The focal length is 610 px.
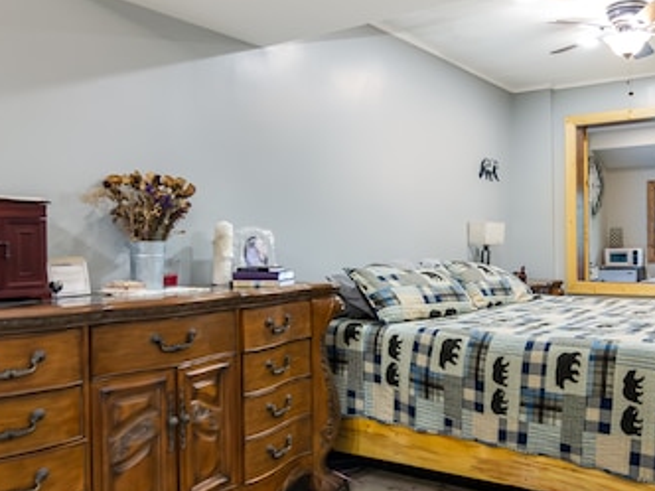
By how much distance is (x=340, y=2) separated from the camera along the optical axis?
2.82 metres

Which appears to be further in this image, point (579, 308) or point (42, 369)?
point (579, 308)

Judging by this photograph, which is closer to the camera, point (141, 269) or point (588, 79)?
point (141, 269)

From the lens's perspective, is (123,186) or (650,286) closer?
(123,186)

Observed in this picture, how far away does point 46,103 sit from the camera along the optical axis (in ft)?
8.58

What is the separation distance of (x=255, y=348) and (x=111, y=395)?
1.91ft

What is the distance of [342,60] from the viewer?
3912 mm

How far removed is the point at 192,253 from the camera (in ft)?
10.2

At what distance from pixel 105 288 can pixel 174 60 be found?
1.14 metres

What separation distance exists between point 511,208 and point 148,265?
3.90m

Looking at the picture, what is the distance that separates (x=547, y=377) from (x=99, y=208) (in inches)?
77.7

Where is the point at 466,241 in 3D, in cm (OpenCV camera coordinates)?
(118, -3, 500)

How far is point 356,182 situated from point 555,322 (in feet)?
5.37

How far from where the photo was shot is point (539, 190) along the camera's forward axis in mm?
5525

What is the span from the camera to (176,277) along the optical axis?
2946mm

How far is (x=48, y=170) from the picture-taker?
8.59 ft

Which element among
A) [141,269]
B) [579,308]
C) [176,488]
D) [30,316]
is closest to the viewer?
[30,316]

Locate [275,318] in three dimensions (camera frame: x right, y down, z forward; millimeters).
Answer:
(-195, 301, 2593)

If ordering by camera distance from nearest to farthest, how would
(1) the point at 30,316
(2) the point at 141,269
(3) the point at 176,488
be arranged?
(1) the point at 30,316, (3) the point at 176,488, (2) the point at 141,269

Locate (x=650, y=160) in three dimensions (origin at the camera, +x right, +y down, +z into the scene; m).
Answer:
(4.42, -1.18, 7.75)

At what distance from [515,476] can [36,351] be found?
69.7 inches

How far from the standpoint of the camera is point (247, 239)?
3.13 m

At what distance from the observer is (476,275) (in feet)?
12.8
